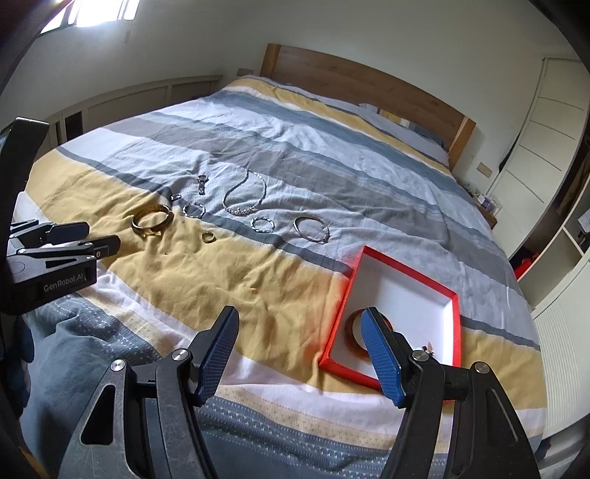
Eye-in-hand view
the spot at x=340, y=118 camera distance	4.0 feet
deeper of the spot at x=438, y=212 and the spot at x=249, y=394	the spot at x=438, y=212
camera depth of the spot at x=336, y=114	4.1 feet
